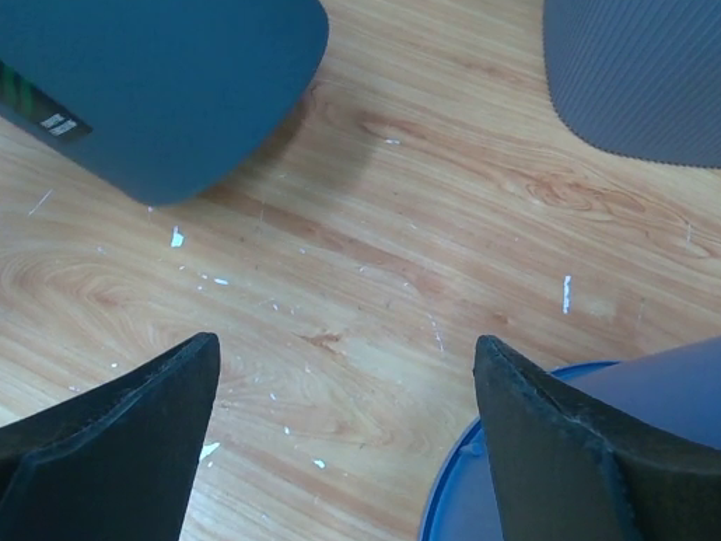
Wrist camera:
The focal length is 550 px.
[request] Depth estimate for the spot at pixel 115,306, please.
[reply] 332 mm
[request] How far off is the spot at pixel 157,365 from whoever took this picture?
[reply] 119 mm
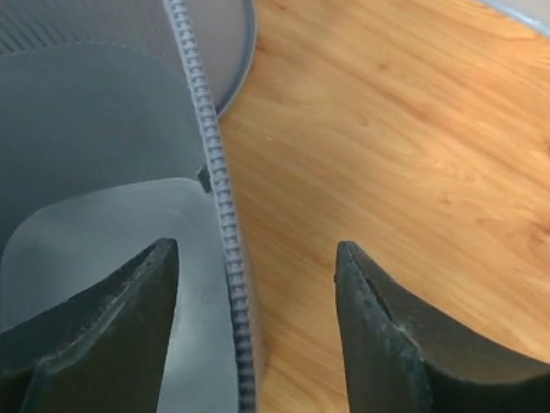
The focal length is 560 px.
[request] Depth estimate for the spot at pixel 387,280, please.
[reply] 113 mm
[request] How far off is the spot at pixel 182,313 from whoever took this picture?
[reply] 429 mm
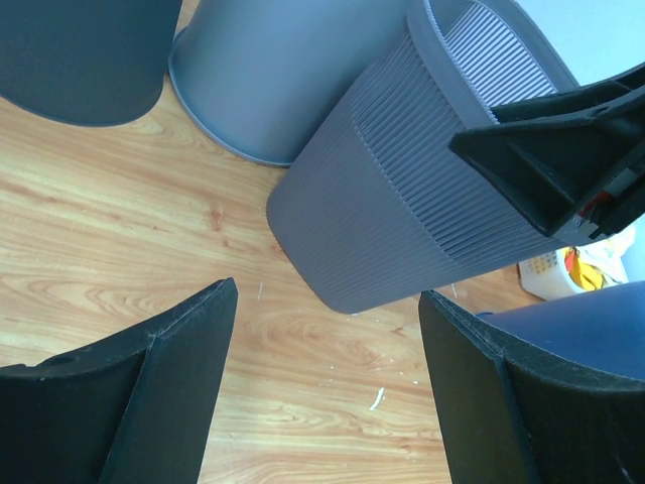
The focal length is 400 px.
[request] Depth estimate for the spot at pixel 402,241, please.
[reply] 354 mm
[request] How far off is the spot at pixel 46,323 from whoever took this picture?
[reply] 324 mm
